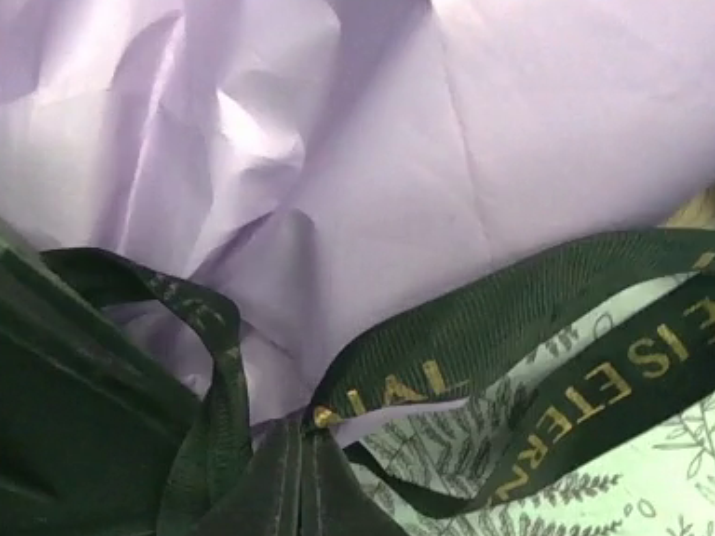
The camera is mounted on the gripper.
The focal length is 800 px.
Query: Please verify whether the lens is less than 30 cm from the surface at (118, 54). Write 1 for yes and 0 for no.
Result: 1
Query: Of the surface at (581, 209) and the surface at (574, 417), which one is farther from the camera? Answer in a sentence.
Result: From the camera's viewpoint, the farther of the surface at (574, 417) and the surface at (581, 209) is the surface at (574, 417).
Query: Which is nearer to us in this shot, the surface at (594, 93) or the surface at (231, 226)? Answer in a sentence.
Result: Looking at the surface at (594, 93) and the surface at (231, 226), the camera sits closer to the surface at (594, 93).
